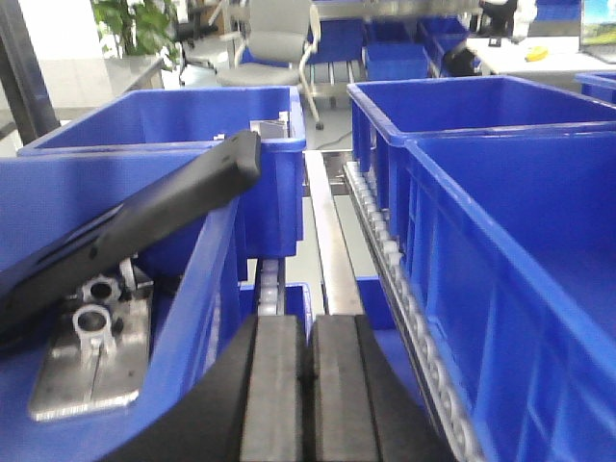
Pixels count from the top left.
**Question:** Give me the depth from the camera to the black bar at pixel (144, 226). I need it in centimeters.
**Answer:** Estimated at 40.9 cm.

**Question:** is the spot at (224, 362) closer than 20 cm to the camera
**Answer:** yes

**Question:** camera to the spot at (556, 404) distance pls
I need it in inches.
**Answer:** The depth is 10.2 in.

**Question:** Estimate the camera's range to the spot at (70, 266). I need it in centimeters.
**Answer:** About 42.5 cm.

